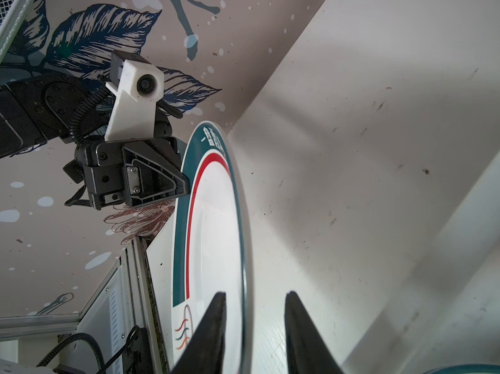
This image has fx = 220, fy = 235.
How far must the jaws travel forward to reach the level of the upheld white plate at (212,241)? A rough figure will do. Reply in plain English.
The along-axis distance from the fingertips to the upheld white plate at (212,241) works out to 7 cm.

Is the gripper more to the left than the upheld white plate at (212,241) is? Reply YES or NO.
NO

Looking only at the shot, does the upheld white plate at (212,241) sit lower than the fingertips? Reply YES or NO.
NO.

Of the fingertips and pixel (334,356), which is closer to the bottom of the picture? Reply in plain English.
Pixel (334,356) is closer to the bottom edge than the fingertips.

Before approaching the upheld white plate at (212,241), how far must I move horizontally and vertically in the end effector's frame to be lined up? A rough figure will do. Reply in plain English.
The in-plane displacement from the gripper axis to the upheld white plate at (212,241) amounts to 3 cm left and 3 cm down.

